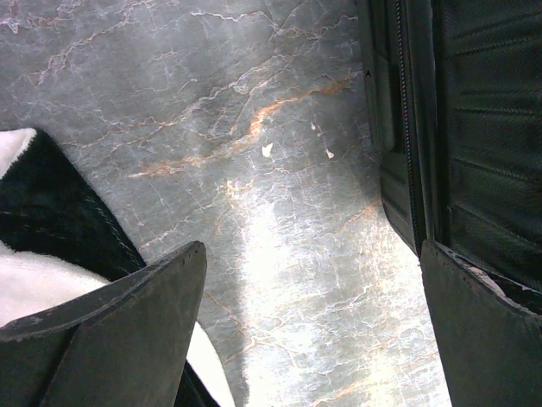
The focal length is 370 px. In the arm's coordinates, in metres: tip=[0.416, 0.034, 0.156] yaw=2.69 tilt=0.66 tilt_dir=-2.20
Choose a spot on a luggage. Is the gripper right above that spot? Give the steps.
Luggage: pixel (519, 80)
Spot straight below the gripper: (287, 180)
Offset right in the image ~ 0.064 m
Offset up in the image ~ 0.062 m
Image right, in the arm's axes = (cos(yaw), sin(yaw)) = (cos(2.69), sin(2.69)) = (-0.900, 0.436)
Image up, in the arm's axes = (-sin(yaw), cos(yaw)) = (-0.436, -0.900)
Move = offset right * image right + offset up * image up = 0.064 * (-0.900, 0.436) + 0.062 * (-0.436, -0.900) = (-0.085, -0.028) m
New position = tip + move = (0.416, 0.034) + (-0.085, -0.028) = (0.331, 0.006) m
Length of the move = sqrt((-0.085)**2 + (-0.028)**2) = 0.089 m
Lined up (within 0.02 m)? 0.089 >= 0.02, so no
